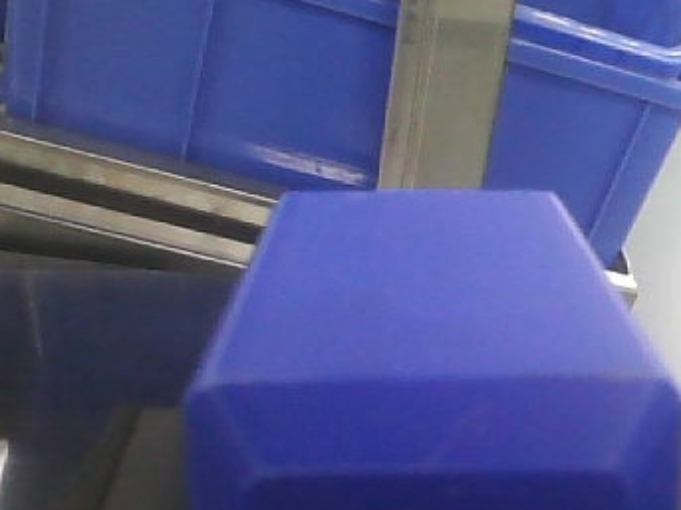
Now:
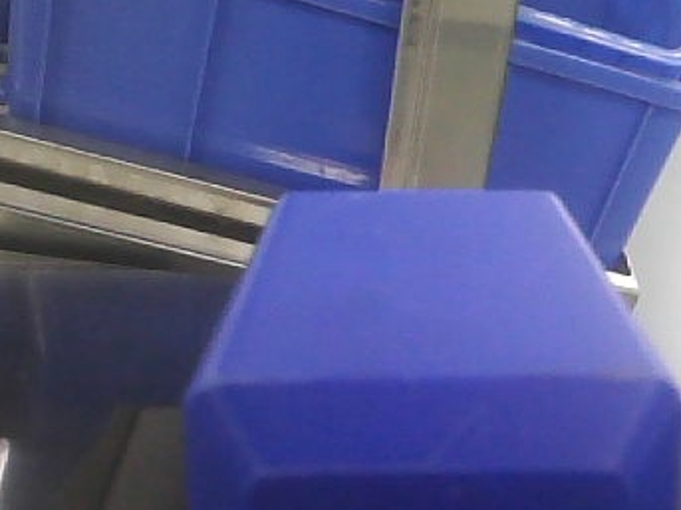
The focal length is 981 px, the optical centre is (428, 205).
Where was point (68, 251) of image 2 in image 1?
[65, 250]
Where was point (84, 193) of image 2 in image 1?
[81, 193]
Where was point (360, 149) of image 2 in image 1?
[358, 149]
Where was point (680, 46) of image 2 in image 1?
[678, 45]
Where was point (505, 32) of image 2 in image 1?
[502, 31]
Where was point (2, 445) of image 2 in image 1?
[1, 446]
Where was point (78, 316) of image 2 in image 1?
[75, 316]
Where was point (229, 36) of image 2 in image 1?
[226, 35]
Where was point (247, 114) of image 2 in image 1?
[244, 113]
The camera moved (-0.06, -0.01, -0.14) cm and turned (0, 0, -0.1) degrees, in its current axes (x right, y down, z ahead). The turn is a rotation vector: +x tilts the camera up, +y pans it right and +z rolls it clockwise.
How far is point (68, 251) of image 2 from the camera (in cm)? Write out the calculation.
In image 1: (65, 250)
Lens distortion: small
Without the rotation = (65, 250) rotated by (0, 0, 0.1) degrees = (65, 249)
Parallax in x = 65 − 68 = -3 px, too small to triangulate
Depth ≈ 63.2 cm
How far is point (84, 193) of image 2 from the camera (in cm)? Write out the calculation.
In image 1: (81, 193)
Lens distortion: small
Without the rotation = (81, 193) rotated by (0, 0, 0.1) degrees = (81, 192)
Parallax in x = 81 − 84 = -3 px, too small to triangulate
Depth ≈ 65.3 cm
